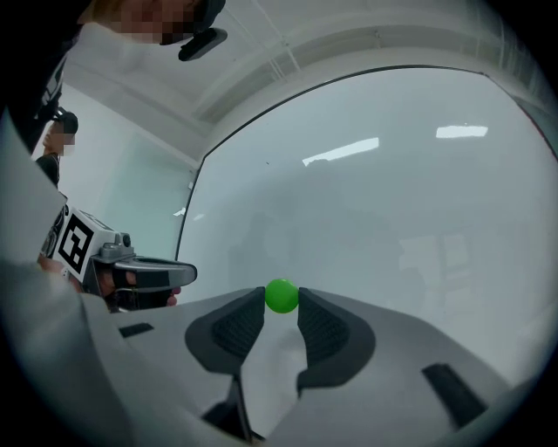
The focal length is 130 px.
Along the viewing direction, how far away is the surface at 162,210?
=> 112.7 centimetres from the camera.
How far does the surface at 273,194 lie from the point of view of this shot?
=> Around 23.6 centimetres.
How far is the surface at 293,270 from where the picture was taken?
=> Roughly 17.7 centimetres from the viewpoint.
